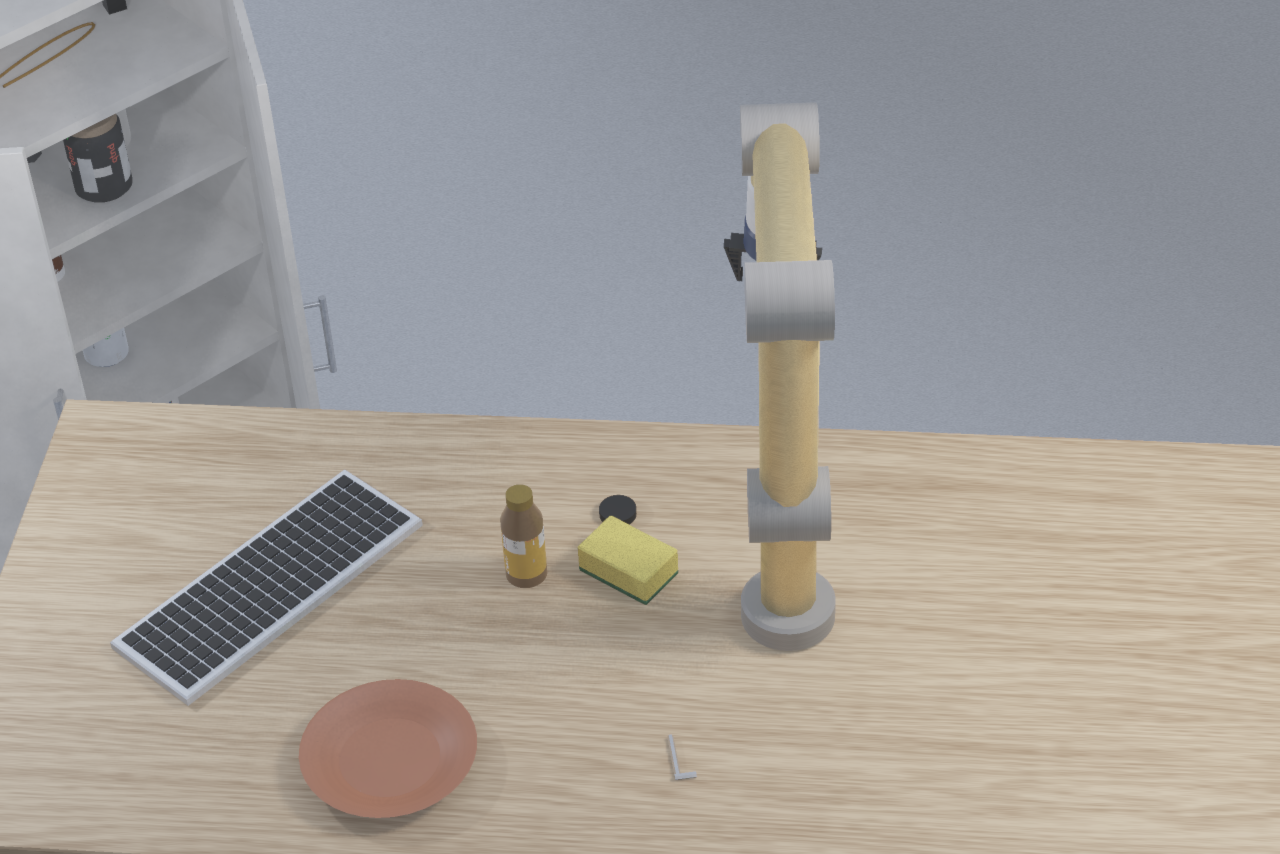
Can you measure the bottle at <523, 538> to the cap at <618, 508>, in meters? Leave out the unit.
0.17
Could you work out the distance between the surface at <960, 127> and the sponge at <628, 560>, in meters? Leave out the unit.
2.19
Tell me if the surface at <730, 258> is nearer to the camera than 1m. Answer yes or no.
No
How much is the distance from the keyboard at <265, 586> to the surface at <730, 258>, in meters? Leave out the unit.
0.68
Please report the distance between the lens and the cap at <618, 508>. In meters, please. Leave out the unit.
2.98
